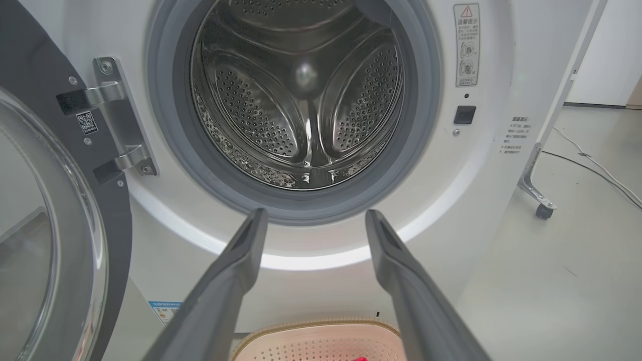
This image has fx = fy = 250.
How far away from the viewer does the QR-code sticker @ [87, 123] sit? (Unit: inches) 8.5 in
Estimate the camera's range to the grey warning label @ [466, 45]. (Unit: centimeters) 24.0 cm
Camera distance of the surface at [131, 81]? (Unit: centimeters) 25.2 cm
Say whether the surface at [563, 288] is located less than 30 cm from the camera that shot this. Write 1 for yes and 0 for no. 0
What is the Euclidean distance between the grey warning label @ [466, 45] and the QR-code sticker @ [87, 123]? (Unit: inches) 14.5 in
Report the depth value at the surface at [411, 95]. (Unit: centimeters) 27.5 cm
